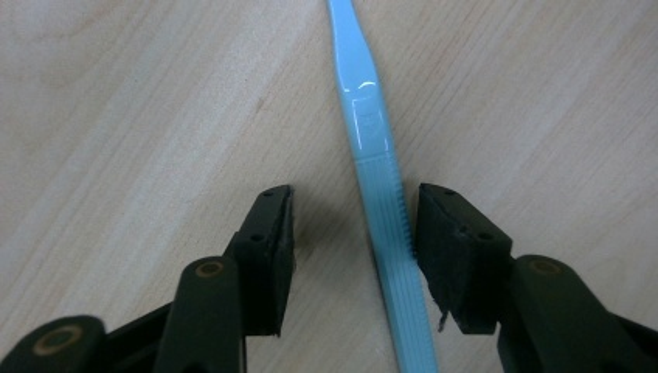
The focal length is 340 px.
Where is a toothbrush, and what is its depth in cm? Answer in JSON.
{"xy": [359, 90], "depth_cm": 10.0}
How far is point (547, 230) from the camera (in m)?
0.11
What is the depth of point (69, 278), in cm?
11.6
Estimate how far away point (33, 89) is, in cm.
10.6
